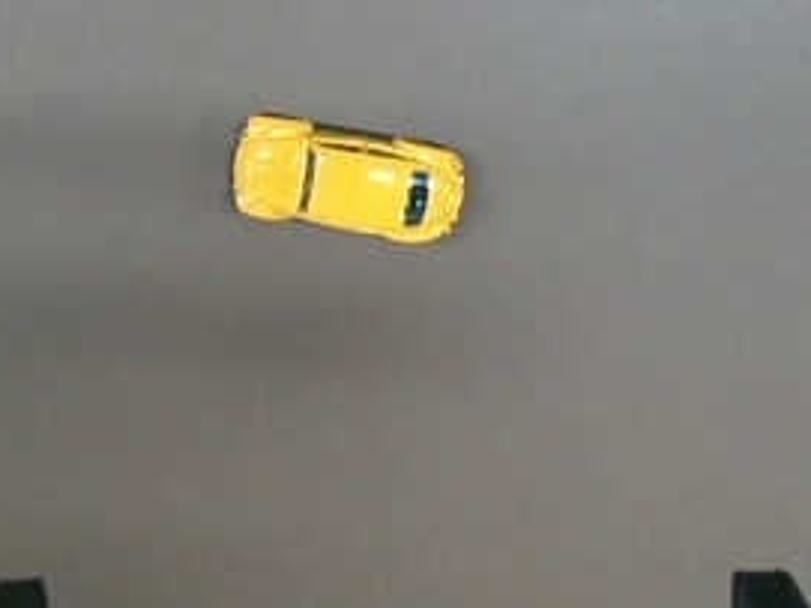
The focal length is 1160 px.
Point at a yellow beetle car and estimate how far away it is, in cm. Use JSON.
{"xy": [360, 181], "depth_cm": 51.1}
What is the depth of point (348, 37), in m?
0.537
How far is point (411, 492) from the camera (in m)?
0.565
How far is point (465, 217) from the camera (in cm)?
54.7
